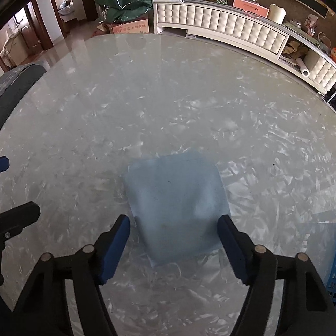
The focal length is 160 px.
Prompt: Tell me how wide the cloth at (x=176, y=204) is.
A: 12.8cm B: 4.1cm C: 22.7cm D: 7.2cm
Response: D

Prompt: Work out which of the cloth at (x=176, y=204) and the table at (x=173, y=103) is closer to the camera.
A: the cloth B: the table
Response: A

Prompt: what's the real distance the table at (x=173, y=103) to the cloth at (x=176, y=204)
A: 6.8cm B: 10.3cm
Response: B

